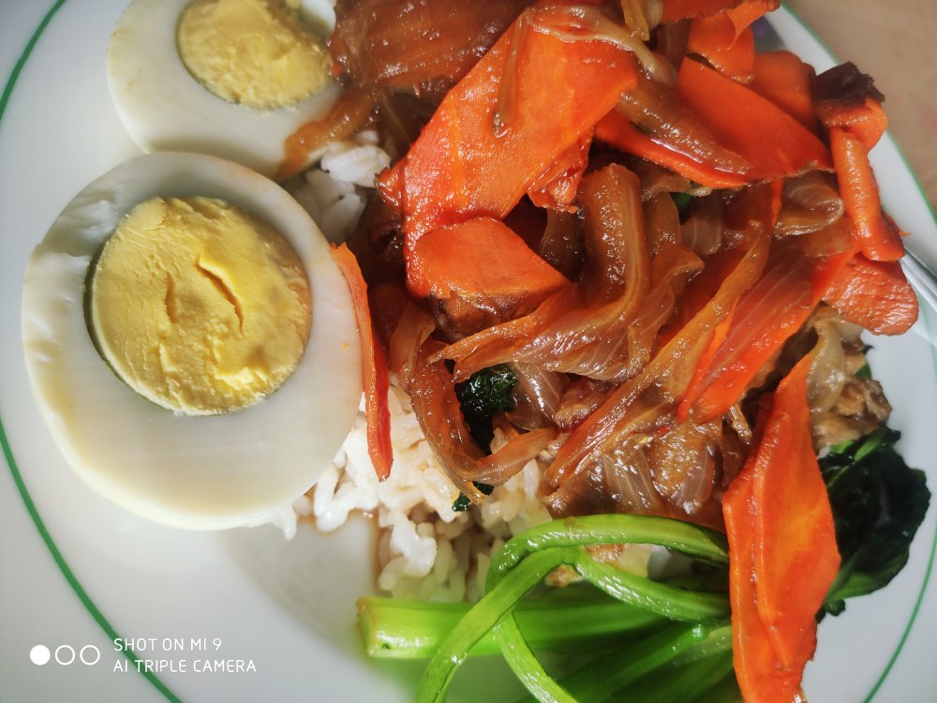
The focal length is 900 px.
Operator: What's the depth of the orange carrot slice at pixel column 791, row 525 in this frame? In meters, please.
Robot: 0.122
Operator: What's the spatial distance between the egg yolk at pixel column 199, row 305 and the orange carrot slice at pixel column 791, row 525? In meters, please.
Robot: 0.083
Operator: Tell me the distance from the camera to the spot at column 653, row 281. In meters, please.
Robot: 0.114
Operator: Is the hard-boiled egg half at pixel column 191, row 341 less than 0.15 m from the camera?
Robot: yes
Operator: Is the egg yolk at pixel column 199, row 305 more distant from the camera than 0.07 m?
Robot: yes
Operator: How far is the hard-boiled egg half at pixel column 191, row 341 to the spot at column 319, row 441? In meters, please.
Robot: 0.021
